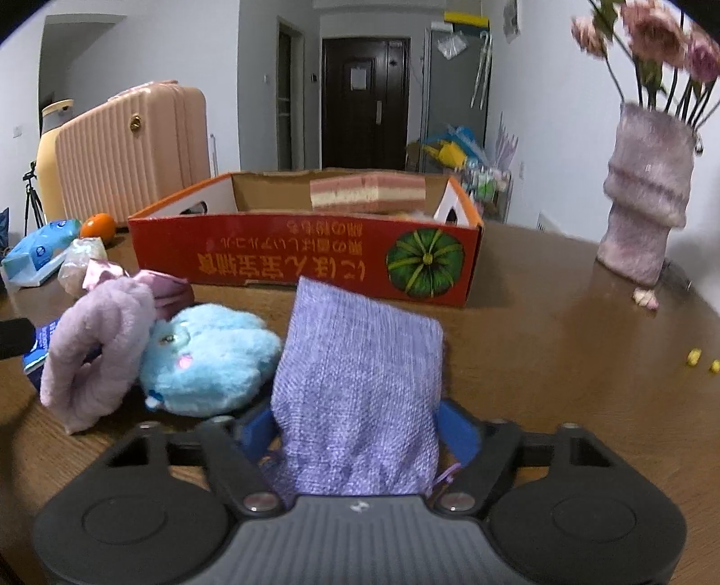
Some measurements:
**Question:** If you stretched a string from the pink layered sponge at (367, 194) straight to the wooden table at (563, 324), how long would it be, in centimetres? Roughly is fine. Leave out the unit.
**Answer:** 20

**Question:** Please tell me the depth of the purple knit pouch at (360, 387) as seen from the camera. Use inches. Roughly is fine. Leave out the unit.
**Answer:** 6

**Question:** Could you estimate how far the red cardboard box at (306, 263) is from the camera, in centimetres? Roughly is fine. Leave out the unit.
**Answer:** 26

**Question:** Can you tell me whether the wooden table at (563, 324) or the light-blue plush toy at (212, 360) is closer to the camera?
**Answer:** light-blue plush toy

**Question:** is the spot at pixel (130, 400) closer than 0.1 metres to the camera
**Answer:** No

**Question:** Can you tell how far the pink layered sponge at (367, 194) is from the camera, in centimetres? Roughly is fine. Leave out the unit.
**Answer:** 25

